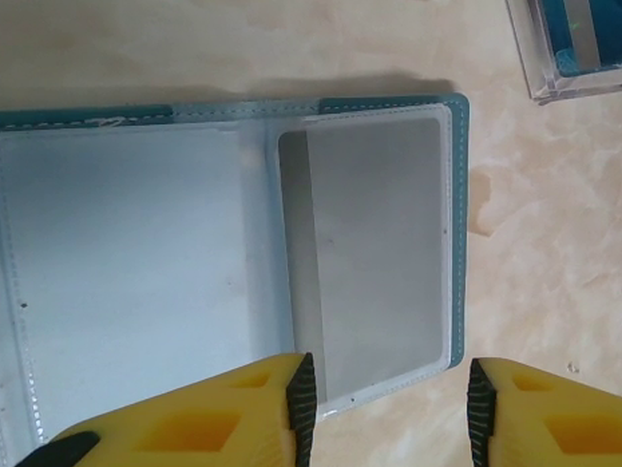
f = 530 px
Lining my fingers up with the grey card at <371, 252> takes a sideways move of 0.7 centimeters left.
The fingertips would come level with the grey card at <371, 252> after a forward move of 6.8 centimeters.
